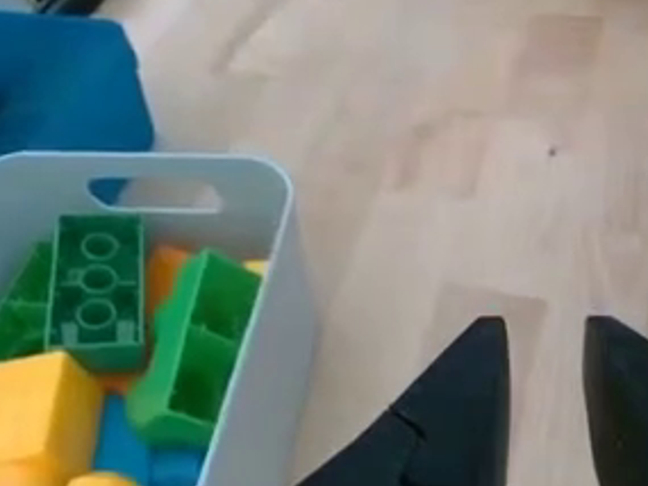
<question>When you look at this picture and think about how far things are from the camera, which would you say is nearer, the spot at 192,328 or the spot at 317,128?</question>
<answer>The spot at 192,328.</answer>
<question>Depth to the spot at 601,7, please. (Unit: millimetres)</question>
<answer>437 mm.</answer>
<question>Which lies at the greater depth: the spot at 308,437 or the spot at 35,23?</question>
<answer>The spot at 35,23.</answer>
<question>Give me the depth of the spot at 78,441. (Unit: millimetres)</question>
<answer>273 mm.</answer>
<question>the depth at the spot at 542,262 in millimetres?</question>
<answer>329 mm.</answer>
